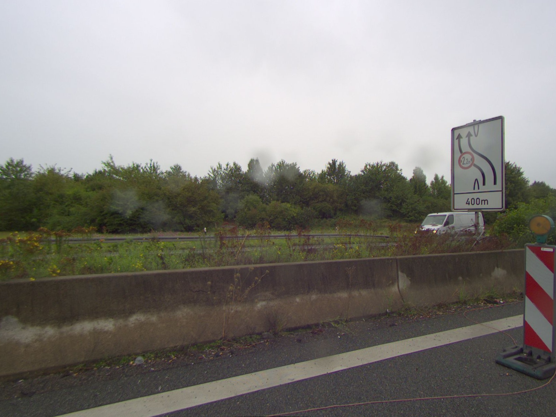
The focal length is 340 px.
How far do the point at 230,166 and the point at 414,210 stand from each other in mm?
35280

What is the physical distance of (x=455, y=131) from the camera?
8.56 metres

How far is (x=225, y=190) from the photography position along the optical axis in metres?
68.2

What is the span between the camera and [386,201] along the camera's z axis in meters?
61.0

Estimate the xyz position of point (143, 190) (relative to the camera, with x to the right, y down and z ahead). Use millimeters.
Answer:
(-13126, -1718, 33245)

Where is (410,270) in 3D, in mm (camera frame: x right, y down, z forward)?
(2142, 958, 5542)

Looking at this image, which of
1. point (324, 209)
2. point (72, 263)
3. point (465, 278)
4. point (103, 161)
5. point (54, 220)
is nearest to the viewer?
point (72, 263)

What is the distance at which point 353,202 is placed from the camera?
6474 centimetres

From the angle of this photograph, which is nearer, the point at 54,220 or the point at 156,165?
the point at 54,220

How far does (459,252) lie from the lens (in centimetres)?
620

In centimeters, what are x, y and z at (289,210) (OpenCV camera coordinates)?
(137, 27, 4133)

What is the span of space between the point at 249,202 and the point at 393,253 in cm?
3728

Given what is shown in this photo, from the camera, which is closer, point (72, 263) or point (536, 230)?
point (72, 263)

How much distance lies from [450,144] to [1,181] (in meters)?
41.6

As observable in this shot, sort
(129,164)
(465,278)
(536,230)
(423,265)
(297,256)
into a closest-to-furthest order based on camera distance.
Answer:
(297,256) < (423,265) < (465,278) < (536,230) < (129,164)

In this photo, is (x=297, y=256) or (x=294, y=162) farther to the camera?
(x=294, y=162)

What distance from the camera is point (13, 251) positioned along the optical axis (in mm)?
3408

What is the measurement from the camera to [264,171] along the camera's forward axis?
2645 inches

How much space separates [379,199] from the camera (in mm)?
62171

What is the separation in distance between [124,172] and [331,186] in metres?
38.1

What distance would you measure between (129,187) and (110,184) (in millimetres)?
5450

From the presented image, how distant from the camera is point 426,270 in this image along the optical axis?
5734mm

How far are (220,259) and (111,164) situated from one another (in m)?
35.0
